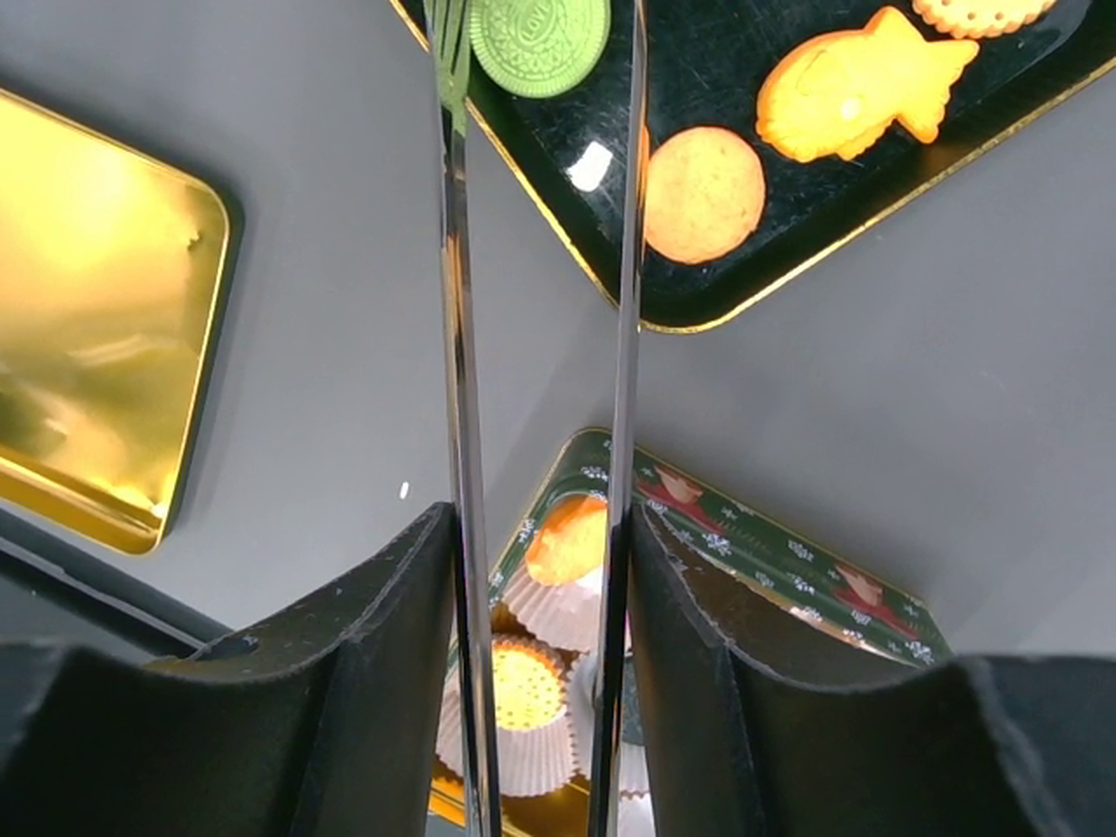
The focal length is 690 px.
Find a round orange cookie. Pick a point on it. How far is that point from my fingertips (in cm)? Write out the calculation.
Where the fingertips would meet: at (540, 517), depth ~ 14.9 cm
Round orange cookie: at (703, 192), depth ~ 22.4 cm
Ahead = object depth - fingertip depth = 22.4 - 14.9 = 7.5 cm
Right of the fingertips ~ 5.2 cm
Down from the fingertips ~ -9.6 cm
Total distance = sqrt(ahead**2 + right**2 + down**2) = sqrt(7.5**2 + 5.2**2 + (-9.6)**2) = 13.2 cm
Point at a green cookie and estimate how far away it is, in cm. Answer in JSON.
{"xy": [539, 39], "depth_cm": 21.5}
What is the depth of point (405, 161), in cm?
24.5
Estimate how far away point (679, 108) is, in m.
0.224
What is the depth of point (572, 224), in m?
0.230
